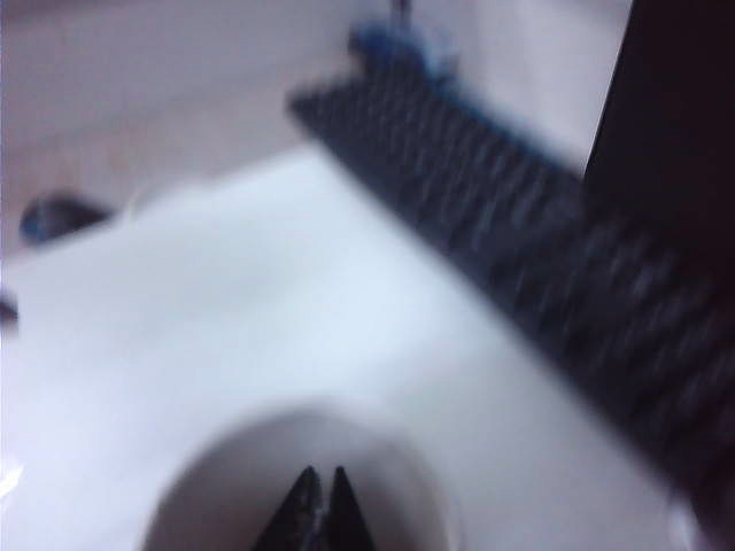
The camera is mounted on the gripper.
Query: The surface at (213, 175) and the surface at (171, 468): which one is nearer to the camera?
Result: The surface at (171, 468)
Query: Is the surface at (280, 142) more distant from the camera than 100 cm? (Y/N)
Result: N
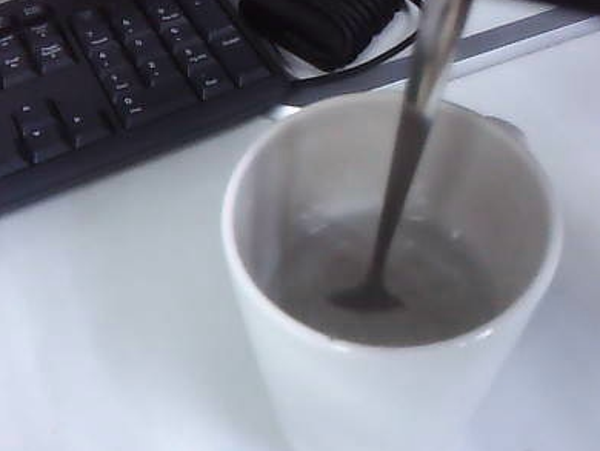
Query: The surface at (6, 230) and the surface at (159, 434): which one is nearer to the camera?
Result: The surface at (159, 434)
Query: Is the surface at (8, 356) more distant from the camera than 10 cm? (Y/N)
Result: Y
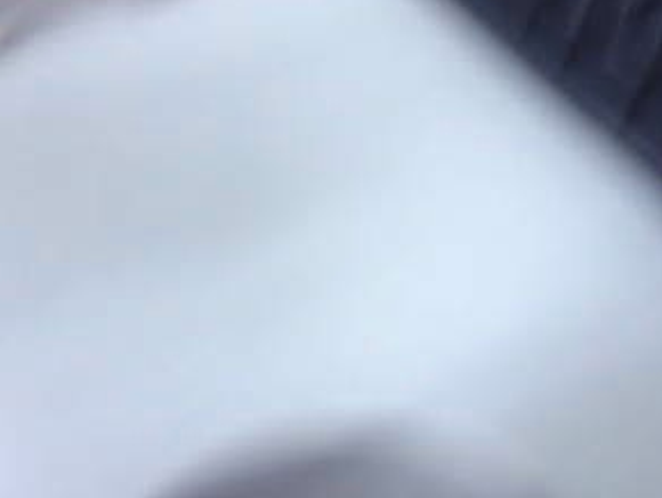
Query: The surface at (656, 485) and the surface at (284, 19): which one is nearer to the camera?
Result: The surface at (656, 485)
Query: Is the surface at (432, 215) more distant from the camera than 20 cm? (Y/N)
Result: Y
